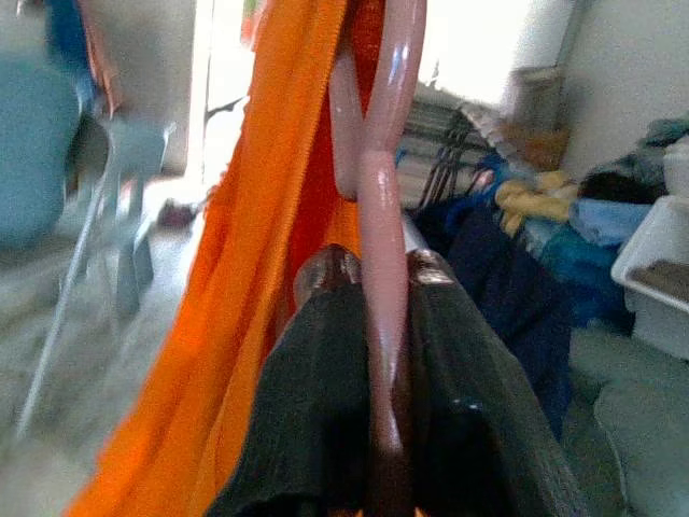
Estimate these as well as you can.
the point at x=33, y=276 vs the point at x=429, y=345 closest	the point at x=429, y=345
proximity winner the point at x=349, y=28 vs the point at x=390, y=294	the point at x=390, y=294
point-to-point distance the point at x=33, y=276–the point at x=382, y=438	1104 mm
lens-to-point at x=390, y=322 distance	67 mm
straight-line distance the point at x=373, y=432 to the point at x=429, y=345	15 mm
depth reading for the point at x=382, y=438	62 mm
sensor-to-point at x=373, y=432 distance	62 mm
